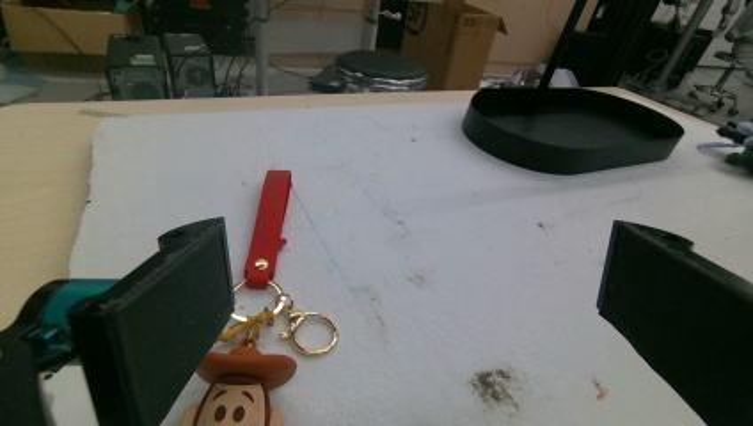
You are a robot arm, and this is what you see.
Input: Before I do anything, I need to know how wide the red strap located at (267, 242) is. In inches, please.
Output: 0.7in.
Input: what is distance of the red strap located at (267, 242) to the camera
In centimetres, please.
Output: 23.2cm.
